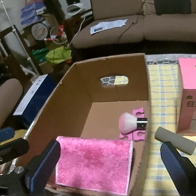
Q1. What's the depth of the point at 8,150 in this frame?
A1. 110 millimeters

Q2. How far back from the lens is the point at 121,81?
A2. 485 millimeters

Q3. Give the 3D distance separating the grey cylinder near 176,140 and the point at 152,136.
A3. 62 millimeters

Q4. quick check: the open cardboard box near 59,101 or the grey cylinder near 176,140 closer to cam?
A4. the grey cylinder

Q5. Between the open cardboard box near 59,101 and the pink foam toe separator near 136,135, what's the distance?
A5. 190 millimeters

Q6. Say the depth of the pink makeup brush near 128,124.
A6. 299 millimeters

